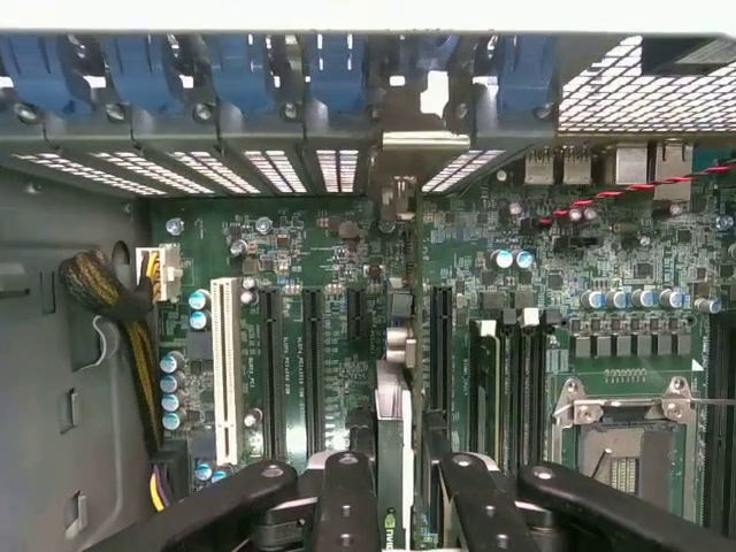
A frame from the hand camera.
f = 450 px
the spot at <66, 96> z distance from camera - 10 cm
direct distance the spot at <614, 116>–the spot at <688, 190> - 7 cm
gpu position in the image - <396, 426>
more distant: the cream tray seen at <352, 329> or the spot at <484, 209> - Cream tray not found
